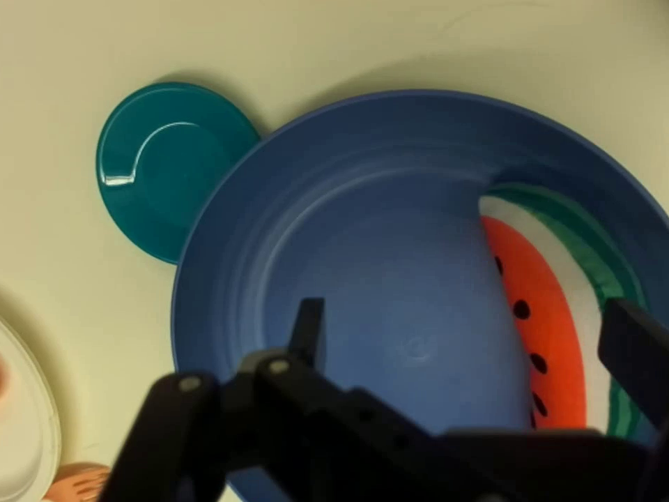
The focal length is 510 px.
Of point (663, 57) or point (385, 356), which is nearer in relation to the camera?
point (663, 57)

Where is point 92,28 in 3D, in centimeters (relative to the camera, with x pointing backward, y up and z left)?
(-28.9, 12.2, 13.3)

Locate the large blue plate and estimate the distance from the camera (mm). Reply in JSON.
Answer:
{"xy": [388, 292], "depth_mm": 269}

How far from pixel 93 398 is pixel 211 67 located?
0.764 ft

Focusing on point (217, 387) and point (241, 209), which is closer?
point (217, 387)

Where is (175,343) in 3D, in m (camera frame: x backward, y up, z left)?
(-0.278, -0.049, 0.085)

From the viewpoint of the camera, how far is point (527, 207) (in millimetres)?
204

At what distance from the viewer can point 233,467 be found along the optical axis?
11.7cm

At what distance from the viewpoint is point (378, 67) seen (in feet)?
0.814

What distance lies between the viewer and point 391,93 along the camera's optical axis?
216 millimetres

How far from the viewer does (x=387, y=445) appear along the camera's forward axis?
8.4 centimetres

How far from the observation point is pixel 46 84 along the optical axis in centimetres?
30.6

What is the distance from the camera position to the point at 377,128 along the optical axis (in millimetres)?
232

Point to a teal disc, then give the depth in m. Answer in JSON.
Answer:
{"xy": [172, 171], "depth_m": 0.283}

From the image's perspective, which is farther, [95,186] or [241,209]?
[95,186]

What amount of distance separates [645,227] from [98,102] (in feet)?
0.941

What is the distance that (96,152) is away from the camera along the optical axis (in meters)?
0.287

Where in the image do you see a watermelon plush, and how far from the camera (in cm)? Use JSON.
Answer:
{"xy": [551, 307], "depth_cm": 19.0}

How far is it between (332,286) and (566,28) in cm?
16.6

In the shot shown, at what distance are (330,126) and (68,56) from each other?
0.558ft
